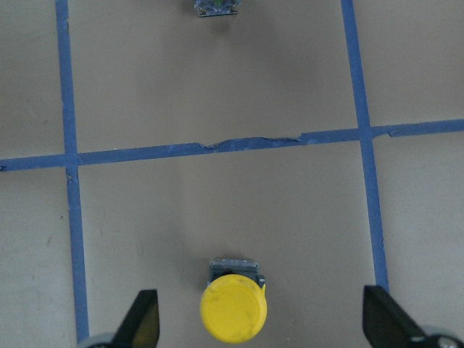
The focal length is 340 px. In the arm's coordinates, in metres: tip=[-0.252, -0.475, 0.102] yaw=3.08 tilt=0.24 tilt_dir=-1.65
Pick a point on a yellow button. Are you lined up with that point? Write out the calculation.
Yellow button: at (234, 306)
Going straight down, the gripper lands at: (254, 281)
Error right in the picture: about -0.011 m
Error up in the picture: about -0.013 m
Picture right, in the arm's axes = (cos(yaw), sin(yaw)) = (cos(3.08), sin(3.08)) = (-0.998, 0.062)
Picture up, in the arm's axes = (-sin(yaw), cos(yaw)) = (-0.062, -0.998)
Move = error right * picture right + error up * picture up = -0.011 * (-0.998, 0.062) + (-0.013) * (-0.062, -0.998) = (0.012, 0.012) m
New position = tip + move = (-0.252, -0.475) + (0.012, 0.012) = (-0.240, -0.463) m
Distance to move = sqrt(0.012^2 + 0.012^2) = 0.017 m
Lined up (within 0.02 m)? 0.017 < 0.02, so yes
